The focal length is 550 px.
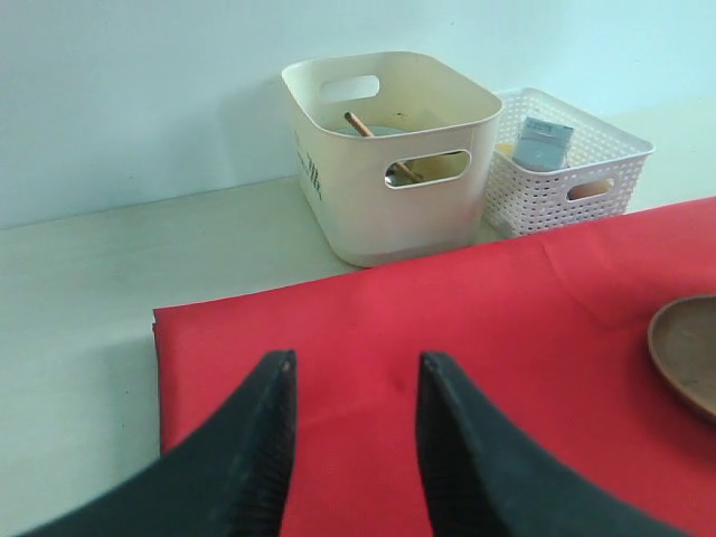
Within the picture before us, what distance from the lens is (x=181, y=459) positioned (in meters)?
0.075

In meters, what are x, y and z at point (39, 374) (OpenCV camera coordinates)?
(-0.248, 0.103, 0.437)

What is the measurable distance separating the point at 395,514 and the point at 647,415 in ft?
0.612

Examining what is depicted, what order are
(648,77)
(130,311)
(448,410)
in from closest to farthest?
(448,410) < (130,311) < (648,77)

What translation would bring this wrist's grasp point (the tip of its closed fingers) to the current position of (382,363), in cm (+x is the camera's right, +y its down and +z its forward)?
(1.9, 6.0, 30.2)

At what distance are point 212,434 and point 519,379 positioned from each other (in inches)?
14.34

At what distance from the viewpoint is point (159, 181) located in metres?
0.654

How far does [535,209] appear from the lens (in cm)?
52.7

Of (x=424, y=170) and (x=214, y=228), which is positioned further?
(x=214, y=228)

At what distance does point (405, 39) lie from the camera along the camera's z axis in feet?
2.187

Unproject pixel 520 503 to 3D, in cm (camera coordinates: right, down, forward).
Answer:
(2.0, 3.1, 6.6)

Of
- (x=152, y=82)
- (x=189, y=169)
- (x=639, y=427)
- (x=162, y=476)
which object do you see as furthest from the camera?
(x=189, y=169)

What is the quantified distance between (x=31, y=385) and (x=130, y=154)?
0.288 m

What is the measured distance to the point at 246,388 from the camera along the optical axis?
0.096 meters

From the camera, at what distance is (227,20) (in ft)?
1.917

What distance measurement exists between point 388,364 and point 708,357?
0.786ft

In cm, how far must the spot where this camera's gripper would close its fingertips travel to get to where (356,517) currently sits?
24.3

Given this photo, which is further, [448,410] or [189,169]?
[189,169]

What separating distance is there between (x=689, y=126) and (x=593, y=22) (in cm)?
20.9

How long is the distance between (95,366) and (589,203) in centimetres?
46.8

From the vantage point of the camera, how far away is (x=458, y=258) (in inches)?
20.15

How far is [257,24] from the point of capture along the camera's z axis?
0.597 meters

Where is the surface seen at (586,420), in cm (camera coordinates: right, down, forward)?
(15.7, 12.0, 37.7)

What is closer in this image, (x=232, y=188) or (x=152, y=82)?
(x=152, y=82)

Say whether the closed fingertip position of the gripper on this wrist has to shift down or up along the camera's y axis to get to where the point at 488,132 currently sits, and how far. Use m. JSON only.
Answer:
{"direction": "up", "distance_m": 0.127}

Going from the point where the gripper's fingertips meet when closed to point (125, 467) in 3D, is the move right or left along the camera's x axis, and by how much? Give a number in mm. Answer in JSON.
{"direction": "left", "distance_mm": 152}

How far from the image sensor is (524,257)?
51.5 cm
